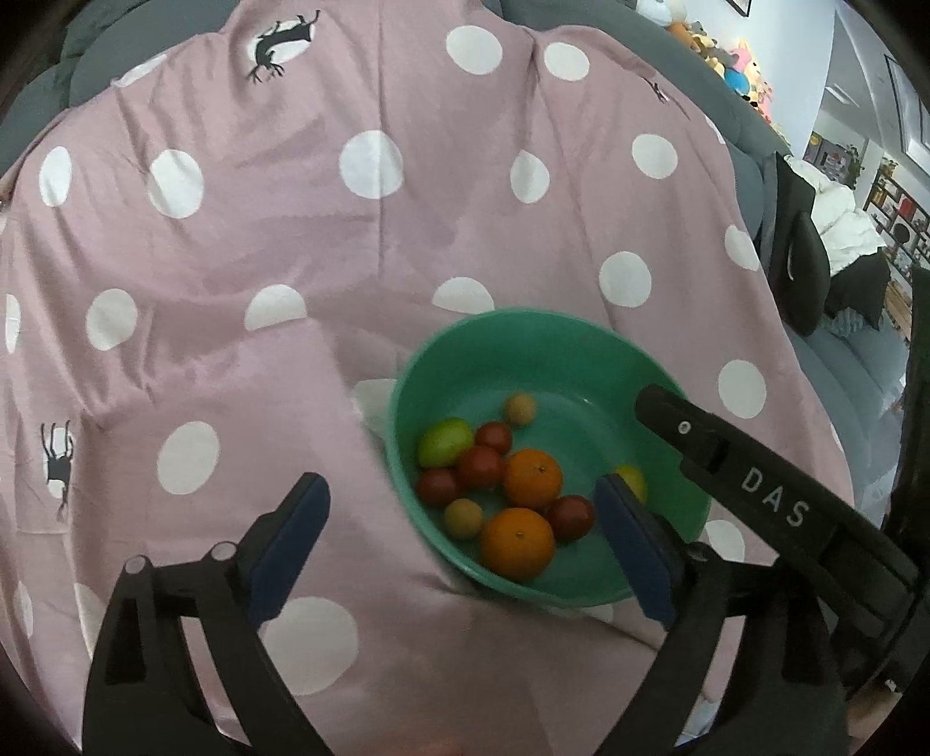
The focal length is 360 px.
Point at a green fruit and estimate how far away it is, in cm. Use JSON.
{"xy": [445, 442], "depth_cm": 23.5}
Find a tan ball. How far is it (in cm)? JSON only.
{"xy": [464, 519], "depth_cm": 20.6}
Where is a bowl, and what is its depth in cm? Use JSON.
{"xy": [541, 332], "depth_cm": 27.2}
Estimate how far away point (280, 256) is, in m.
0.310
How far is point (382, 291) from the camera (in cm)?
37.2
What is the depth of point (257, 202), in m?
0.264
